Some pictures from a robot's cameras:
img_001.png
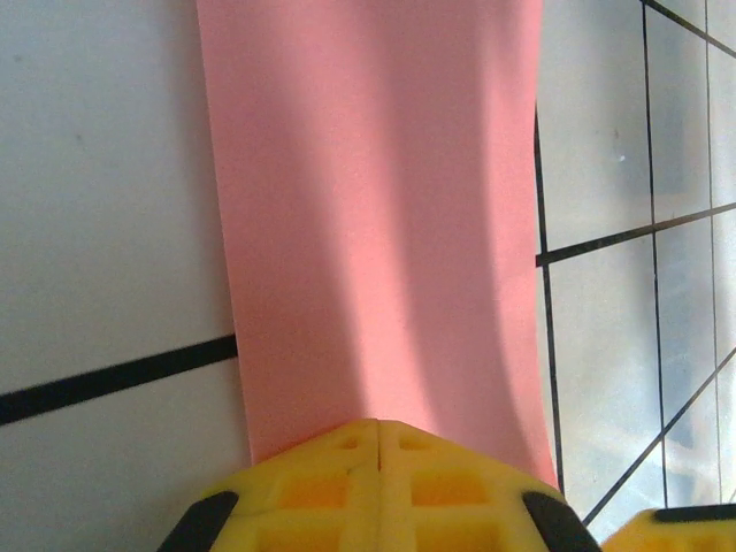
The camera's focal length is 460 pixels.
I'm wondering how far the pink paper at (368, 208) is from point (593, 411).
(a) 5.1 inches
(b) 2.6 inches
(a)
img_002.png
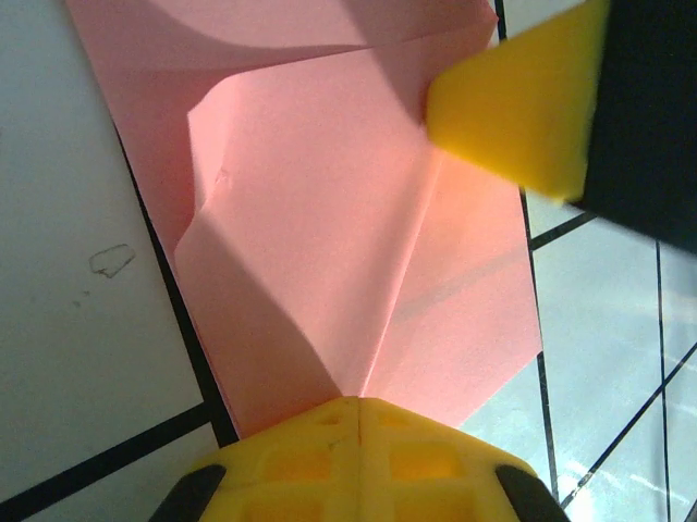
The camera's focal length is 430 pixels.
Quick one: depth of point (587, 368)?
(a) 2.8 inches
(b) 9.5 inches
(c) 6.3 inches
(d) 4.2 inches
(c)
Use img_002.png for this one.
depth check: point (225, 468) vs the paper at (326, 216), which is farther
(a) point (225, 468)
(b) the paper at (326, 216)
(b)
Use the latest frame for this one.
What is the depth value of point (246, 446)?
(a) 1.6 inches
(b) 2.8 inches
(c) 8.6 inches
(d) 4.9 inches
(b)
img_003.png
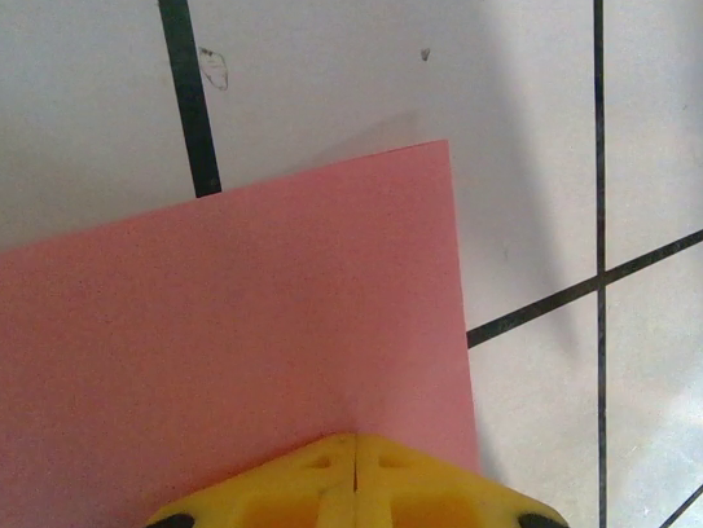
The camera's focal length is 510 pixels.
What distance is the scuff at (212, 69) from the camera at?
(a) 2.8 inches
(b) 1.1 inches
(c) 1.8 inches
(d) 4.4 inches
(a)
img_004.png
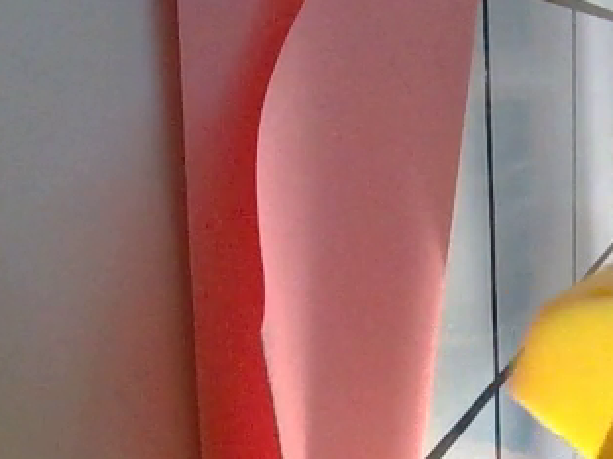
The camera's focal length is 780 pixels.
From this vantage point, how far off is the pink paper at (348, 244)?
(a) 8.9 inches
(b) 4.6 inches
(b)
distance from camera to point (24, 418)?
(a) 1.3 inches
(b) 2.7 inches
(b)
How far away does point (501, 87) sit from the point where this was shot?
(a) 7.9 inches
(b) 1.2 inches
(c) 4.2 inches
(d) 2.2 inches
(a)
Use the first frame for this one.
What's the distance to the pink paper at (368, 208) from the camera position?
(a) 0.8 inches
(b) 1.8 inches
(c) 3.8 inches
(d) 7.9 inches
(c)
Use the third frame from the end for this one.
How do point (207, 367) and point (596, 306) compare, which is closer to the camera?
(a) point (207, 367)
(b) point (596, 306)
(a)
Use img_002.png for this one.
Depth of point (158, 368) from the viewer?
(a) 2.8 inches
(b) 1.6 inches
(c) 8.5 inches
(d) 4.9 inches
(a)
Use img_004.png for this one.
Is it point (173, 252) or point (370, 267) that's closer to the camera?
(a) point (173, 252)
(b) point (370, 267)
(a)
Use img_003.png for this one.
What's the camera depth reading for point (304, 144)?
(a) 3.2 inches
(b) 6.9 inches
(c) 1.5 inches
(a)
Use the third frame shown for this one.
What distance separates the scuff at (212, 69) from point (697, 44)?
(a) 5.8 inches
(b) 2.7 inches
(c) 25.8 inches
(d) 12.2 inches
(a)
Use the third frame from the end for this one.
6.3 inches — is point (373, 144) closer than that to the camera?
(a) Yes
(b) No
(a)
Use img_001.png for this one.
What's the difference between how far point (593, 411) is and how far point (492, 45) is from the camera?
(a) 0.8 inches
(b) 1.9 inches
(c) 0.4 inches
(b)
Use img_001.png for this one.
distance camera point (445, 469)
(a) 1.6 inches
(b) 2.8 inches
(b)
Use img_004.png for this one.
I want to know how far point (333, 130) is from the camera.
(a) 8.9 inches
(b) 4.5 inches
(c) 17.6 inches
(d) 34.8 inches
(b)
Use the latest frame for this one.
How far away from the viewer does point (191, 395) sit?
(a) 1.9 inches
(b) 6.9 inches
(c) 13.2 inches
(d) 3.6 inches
(d)
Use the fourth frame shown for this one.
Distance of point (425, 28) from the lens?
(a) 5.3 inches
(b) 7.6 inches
(a)
